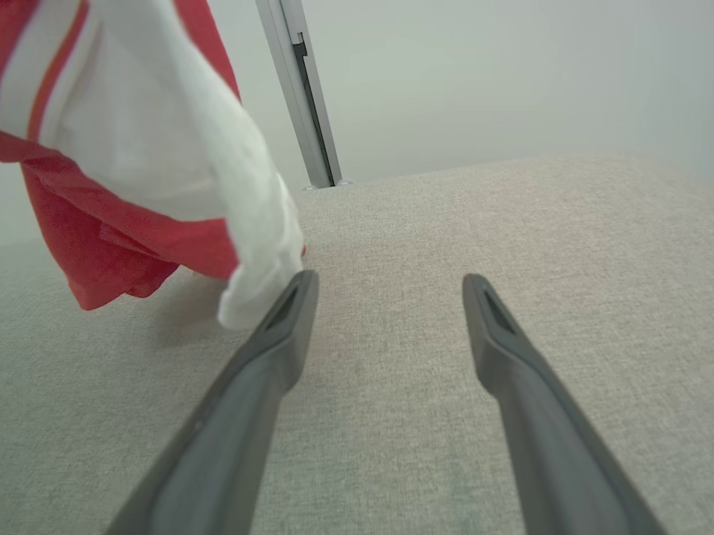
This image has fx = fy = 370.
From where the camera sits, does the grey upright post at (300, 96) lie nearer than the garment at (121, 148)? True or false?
false
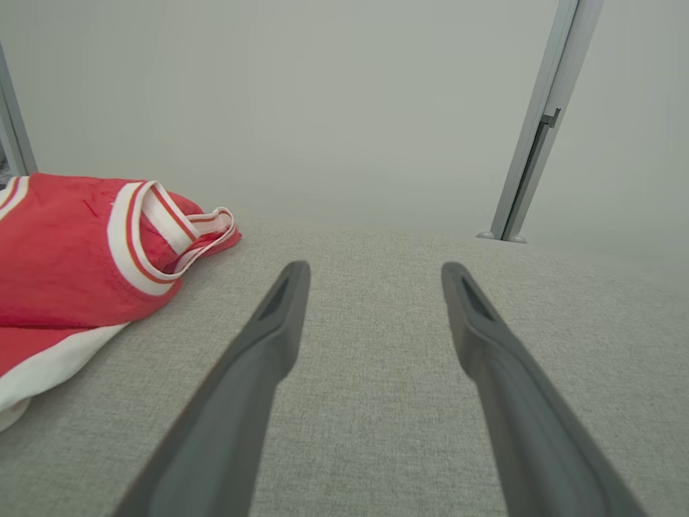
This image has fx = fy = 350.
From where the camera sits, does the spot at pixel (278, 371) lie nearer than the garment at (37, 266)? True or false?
true
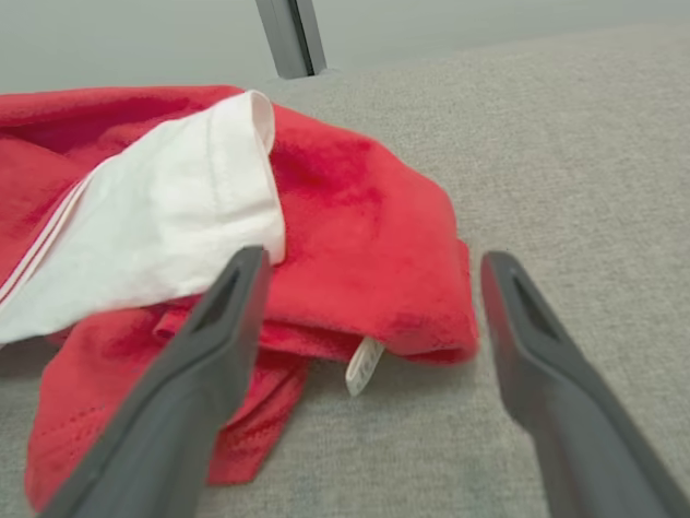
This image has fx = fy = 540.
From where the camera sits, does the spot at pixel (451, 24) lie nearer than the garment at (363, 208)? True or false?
false
